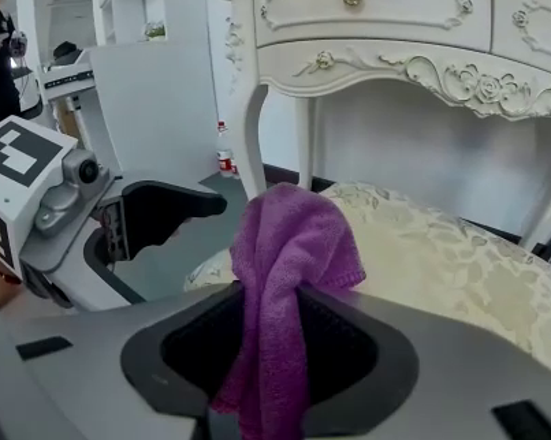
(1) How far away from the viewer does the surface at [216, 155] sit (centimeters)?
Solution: 114.0
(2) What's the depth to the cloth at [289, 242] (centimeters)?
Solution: 11.8
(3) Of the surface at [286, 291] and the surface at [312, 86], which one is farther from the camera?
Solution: surface at [312, 86]
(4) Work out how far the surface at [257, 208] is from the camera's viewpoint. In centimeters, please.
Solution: 13.1
